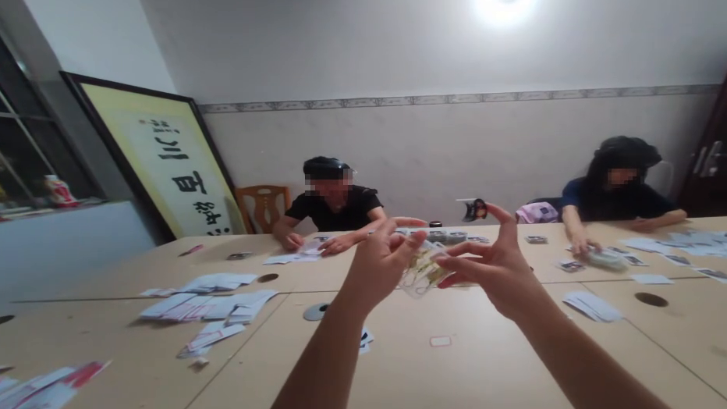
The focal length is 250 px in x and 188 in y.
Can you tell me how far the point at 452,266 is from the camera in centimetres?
22.1

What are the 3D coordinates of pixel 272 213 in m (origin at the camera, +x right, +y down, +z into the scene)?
(-0.759, 0.122, 2.404)

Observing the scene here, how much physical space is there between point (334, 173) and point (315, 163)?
0.293ft

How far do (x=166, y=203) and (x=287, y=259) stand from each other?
1.763 meters

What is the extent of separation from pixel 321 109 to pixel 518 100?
1.484 m

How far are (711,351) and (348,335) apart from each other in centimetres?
58.9

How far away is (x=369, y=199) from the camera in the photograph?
127.9cm

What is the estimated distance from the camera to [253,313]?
591 mm

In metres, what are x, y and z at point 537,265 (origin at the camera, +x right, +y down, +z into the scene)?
(0.479, 0.225, 0.584)

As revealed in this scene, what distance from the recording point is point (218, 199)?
2530 mm

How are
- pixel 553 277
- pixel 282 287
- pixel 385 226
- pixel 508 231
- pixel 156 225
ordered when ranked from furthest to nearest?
pixel 156 225 → pixel 282 287 → pixel 553 277 → pixel 385 226 → pixel 508 231

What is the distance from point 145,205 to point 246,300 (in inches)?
71.98

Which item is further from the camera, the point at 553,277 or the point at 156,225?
the point at 156,225

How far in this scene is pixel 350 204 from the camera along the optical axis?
124.2cm

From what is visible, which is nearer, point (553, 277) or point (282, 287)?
point (553, 277)

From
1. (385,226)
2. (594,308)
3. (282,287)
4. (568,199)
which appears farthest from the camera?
(568,199)

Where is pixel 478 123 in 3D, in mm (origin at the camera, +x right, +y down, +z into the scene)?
(909, -854, 1872)

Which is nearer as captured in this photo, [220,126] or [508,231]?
[508,231]

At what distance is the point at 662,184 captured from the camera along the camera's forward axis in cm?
82.2

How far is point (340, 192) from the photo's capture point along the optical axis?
3.801 feet

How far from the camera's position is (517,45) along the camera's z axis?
4.941ft

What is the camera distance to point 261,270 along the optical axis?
2.737 feet

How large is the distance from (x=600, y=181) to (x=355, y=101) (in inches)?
68.89
